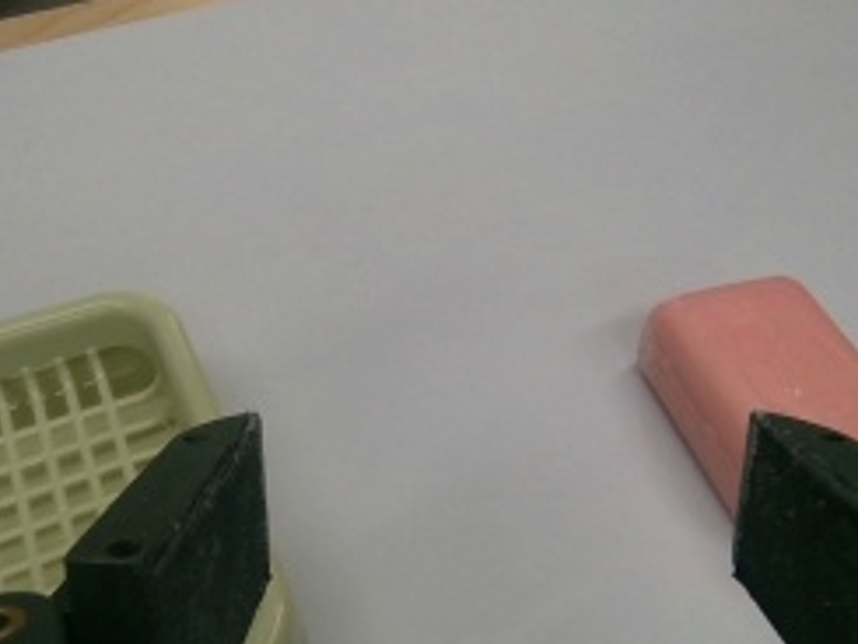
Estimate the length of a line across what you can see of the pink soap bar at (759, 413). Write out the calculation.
True span ≈ 5.4 cm
Edges: (696, 453), (857, 353)
Apparent span = sqrt((857 - 696)^2 + (453 - 353)^2) = 190 px
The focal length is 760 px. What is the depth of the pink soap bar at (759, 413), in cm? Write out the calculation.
Depth = focal length * true span / apparent span = 760 * 5.4 / 190 = 21.6 cm
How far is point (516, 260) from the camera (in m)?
0.274
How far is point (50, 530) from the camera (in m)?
0.186
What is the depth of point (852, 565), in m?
0.077
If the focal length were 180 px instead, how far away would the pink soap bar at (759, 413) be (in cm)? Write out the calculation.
Depth = focal length * true span / apparent span = 180 * 5.4 / 190 = 5.1 cm
